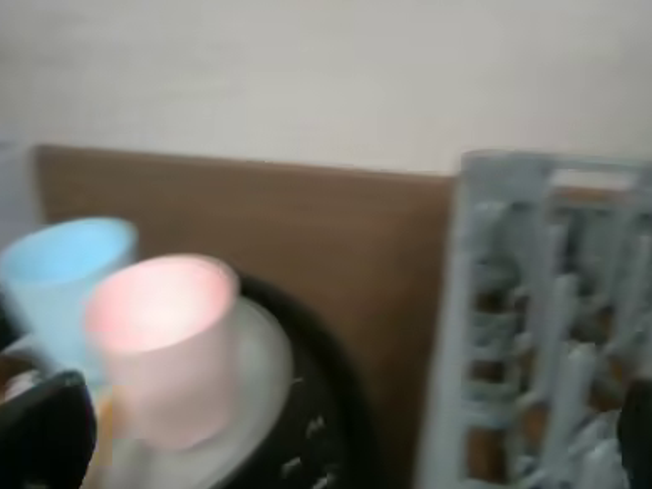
Q: I'm about to grab the small pink cup at (x=161, y=305). How wide is it?
A: 64 mm.
Q: How far does the small pink cup at (x=161, y=305) extend at its longest?
A: 102 mm.
Q: Camera distance of the small light-blue cup at (x=54, y=265)?
A: 347 mm.
Q: Looking at this photo, what's the depth of the small pink cup at (x=161, y=305)?
A: 315 mm.
